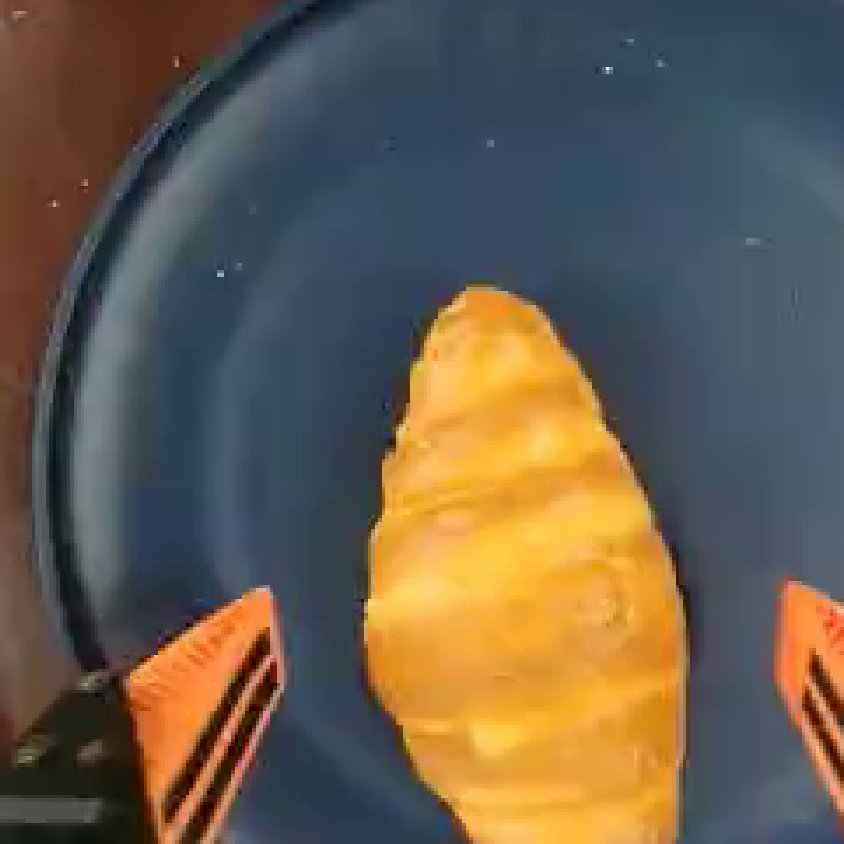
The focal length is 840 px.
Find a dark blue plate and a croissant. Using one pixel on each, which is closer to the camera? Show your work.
Dark blue plate: at (831, 274), depth ≈ 20.0 cm
Croissant: at (520, 625), depth ≈ 16.2 cm
Comparison: 16.2 < 20.0
Answer: croissant
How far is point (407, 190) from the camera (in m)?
0.20
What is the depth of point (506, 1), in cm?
19.1
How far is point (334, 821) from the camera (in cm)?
20.5
